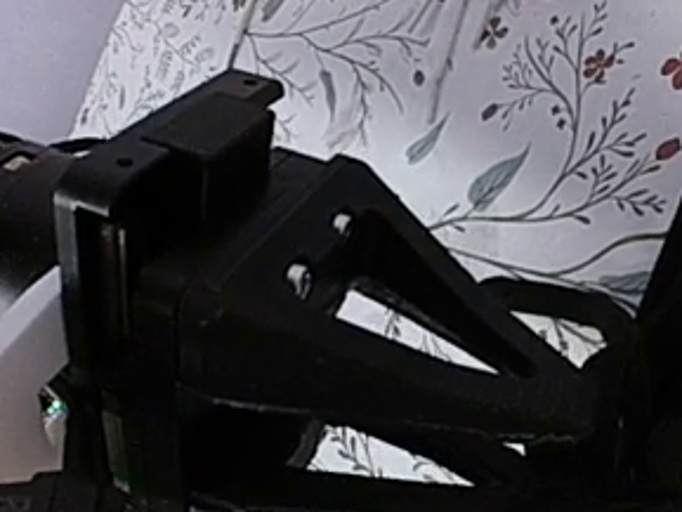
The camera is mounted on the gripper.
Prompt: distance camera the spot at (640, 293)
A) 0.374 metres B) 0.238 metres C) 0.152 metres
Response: B) 0.238 metres

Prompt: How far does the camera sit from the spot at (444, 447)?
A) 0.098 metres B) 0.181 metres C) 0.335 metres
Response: B) 0.181 metres

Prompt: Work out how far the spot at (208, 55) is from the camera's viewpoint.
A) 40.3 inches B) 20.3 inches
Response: B) 20.3 inches

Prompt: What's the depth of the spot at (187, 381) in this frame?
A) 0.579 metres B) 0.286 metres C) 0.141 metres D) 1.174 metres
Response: C) 0.141 metres

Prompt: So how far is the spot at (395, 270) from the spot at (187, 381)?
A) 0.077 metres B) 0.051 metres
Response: B) 0.051 metres

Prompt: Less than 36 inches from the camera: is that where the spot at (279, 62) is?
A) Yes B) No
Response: A) Yes

